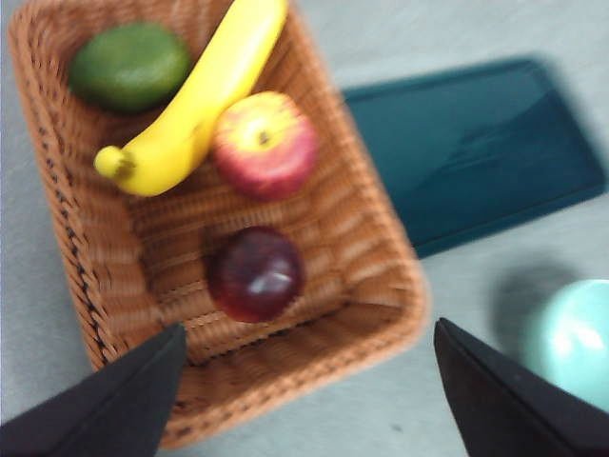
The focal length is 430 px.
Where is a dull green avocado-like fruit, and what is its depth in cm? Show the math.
Pixel: (129, 65)
Edges: (76, 95), (183, 42)
Span in the image = sqrt((183 - 76)^2 + (95 - 42)^2) = 119 px
True span ≈ 8.1 cm
Depth = focal length * true span / span in the image = 430 * 8.1 / 119 = 29.3 cm
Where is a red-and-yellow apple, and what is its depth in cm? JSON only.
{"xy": [264, 145], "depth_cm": 27.4}
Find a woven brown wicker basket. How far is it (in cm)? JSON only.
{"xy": [67, 189], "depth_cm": 25.0}
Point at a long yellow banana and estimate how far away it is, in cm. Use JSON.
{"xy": [206, 90], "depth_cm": 29.6}
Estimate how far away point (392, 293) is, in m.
0.286
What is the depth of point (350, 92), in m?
0.391
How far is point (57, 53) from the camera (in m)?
0.296
